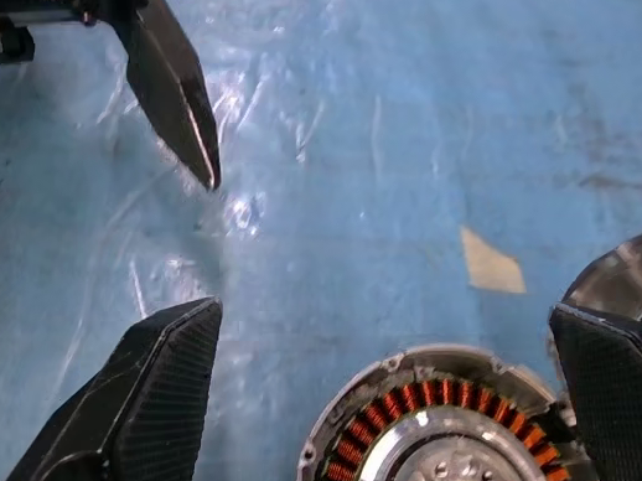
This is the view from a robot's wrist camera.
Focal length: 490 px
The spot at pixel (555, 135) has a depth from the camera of 273 mm.
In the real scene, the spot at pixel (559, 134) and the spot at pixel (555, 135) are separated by 3 mm, point to point.
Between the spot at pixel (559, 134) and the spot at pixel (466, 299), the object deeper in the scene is the spot at pixel (559, 134).
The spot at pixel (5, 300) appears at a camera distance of 161 mm.
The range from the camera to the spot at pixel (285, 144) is 221 mm.
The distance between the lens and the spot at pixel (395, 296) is 194 mm.
